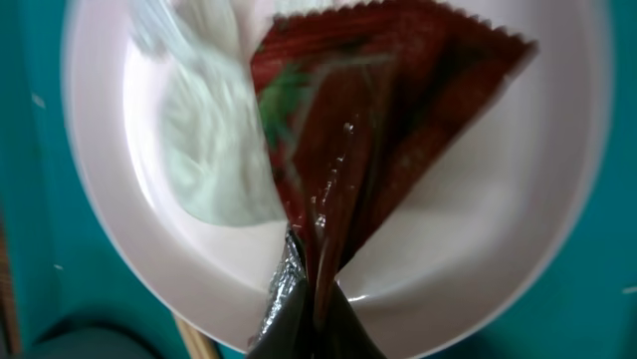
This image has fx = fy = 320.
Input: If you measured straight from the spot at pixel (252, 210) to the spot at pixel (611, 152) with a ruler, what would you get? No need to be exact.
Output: 13 centimetres
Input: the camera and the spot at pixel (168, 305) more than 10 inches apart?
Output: Nope
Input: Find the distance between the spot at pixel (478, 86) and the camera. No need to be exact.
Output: Depth: 10 centimetres.
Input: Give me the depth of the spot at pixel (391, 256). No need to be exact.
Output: I'd estimate 12 centimetres.
